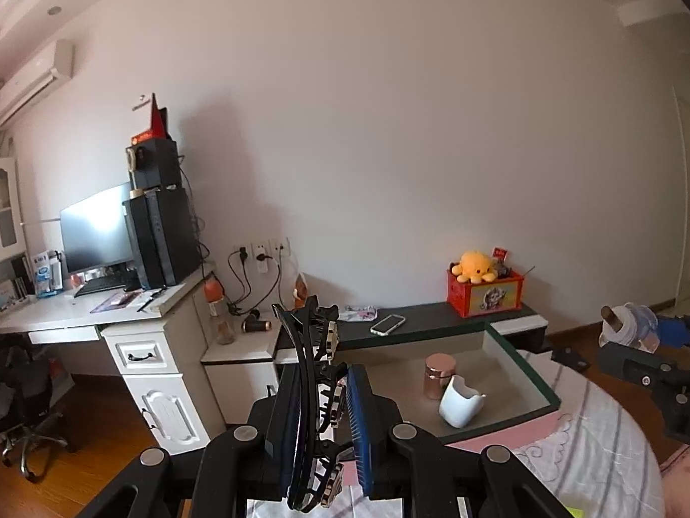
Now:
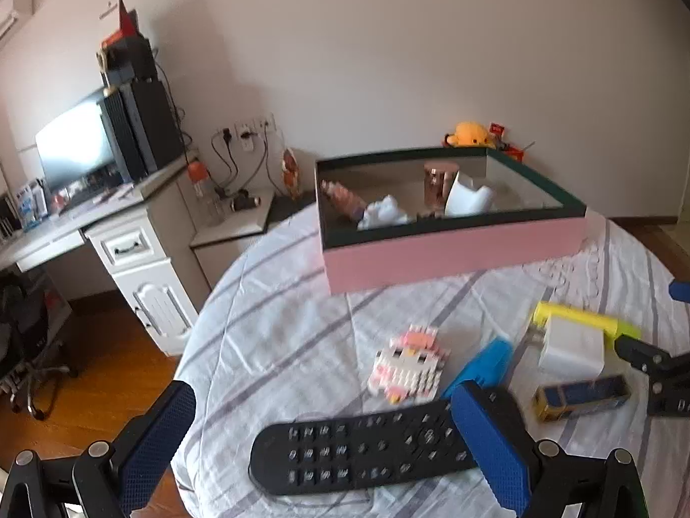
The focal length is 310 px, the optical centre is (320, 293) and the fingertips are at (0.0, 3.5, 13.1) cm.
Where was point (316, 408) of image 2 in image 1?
out of view
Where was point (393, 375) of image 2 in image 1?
out of view
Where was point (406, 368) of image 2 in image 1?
out of view
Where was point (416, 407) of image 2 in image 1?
out of view
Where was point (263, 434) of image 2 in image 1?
out of view
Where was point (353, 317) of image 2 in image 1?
[354, 508]
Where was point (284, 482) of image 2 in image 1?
out of view
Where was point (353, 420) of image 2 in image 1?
out of view
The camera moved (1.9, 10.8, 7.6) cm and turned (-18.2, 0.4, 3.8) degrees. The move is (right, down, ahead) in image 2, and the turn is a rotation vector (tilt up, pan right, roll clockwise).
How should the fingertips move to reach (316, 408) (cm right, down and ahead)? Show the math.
Same point in image 1: out of view, so can't triangulate
Depth ≈ 18.2 cm
Right of the camera ≈ -0.2 cm
Down from the camera ≈ 7.1 cm
Offset = (right, down, depth) - fingertips = (-0.2, 7.1, 18.2) - (0.0, 3.5, 13.1) = (-0.2, 3.6, 5.1) cm
Would closing now pinch that exact spot? no
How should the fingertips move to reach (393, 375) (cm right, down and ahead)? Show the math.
Same point in image 1: out of view, so can't triangulate
Depth ≈ 17.2 cm
Right of the camera ≈ 4.3 cm
Down from the camera ≈ 4.7 cm
Offset = (right, down, depth) - fingertips = (4.3, 4.7, 17.2) - (0.0, 3.5, 13.1) = (4.3, 1.2, 4.1) cm
Would closing now pinch that exact spot? no
